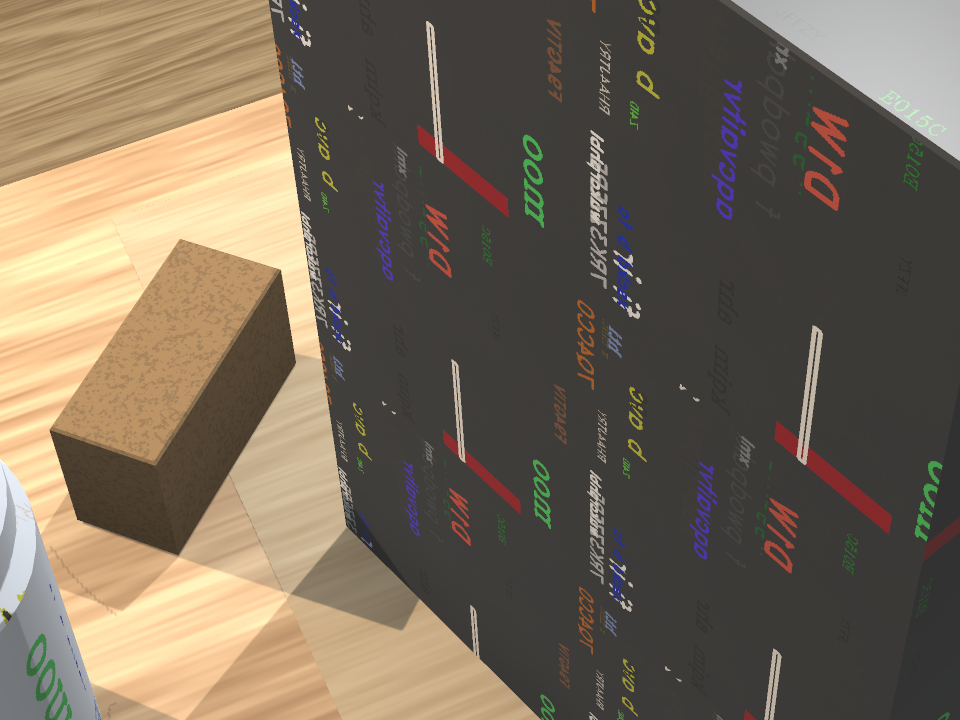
distant one of pixel (33, 695), pixel (306, 356): Pixel (306, 356).
depth reading for pixel (699, 593): 49.4 centimetres.
the box at (175, 396) depth estimate: 64.2 centimetres.
farther from camera (pixel (854, 332) vs pixel (573, 579)): Pixel (573, 579).
pixel (508, 501) range from camera: 55.4 centimetres.
pixel (639, 592) depth value: 52.0 centimetres.
